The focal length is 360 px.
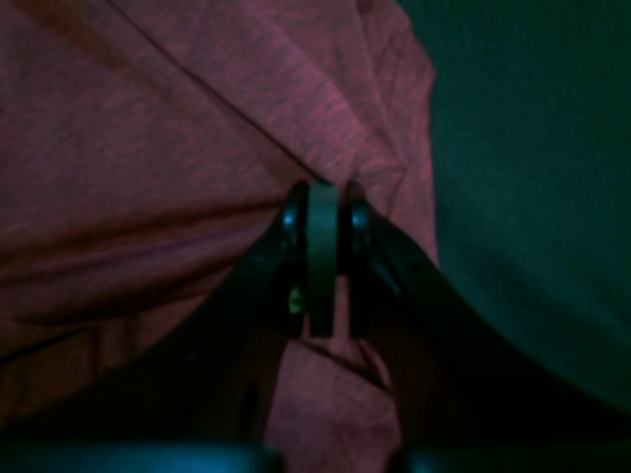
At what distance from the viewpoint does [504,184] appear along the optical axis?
14.5cm

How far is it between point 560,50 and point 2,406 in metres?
0.250

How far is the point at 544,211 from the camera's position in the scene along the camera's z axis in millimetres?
149

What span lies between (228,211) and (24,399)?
0.332 feet

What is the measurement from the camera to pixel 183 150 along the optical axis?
0.405 feet

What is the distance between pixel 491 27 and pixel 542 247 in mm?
92

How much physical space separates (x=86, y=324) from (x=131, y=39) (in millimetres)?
98

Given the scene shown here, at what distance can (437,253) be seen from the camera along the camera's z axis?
14.7cm

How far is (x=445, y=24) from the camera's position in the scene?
0.432 feet

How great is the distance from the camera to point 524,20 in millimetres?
134

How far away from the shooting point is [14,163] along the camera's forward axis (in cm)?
12.1

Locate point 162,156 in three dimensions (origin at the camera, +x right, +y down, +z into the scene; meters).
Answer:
(-0.051, -0.027, 0.123)

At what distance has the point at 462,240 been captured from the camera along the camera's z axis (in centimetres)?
14.7

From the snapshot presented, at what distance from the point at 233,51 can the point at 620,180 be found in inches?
6.58

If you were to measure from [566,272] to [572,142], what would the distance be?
57mm

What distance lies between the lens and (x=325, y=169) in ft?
0.411

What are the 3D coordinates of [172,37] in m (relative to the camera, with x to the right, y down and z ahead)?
(-0.046, -0.064, 0.118)

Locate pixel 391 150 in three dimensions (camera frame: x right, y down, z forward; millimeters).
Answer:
(28, -32, 132)
